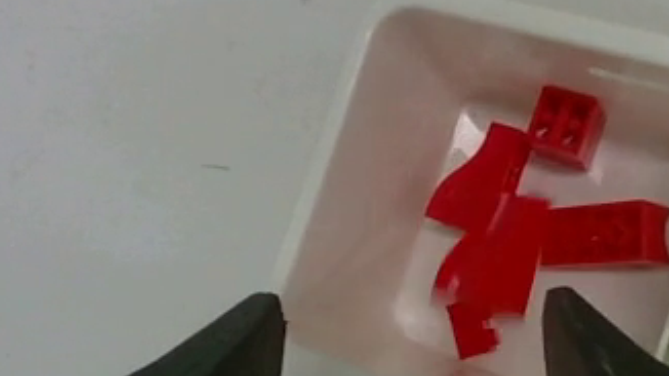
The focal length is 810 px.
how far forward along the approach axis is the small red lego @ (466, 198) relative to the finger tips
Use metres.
0.065 m
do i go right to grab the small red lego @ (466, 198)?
Yes
